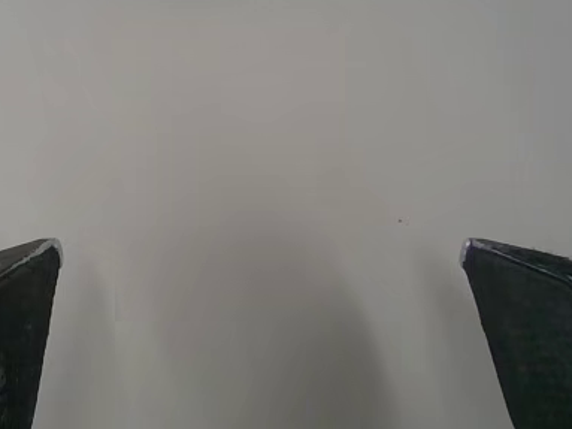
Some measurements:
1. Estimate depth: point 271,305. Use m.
About 0.127 meters.
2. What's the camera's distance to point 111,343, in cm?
That's 11.8 centimeters.
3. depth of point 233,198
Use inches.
Its depth is about 5.3 inches.
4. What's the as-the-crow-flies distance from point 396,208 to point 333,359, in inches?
It comes to 1.5 inches.
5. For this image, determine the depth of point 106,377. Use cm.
Looks like 11.5 centimeters.
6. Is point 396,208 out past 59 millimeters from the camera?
yes
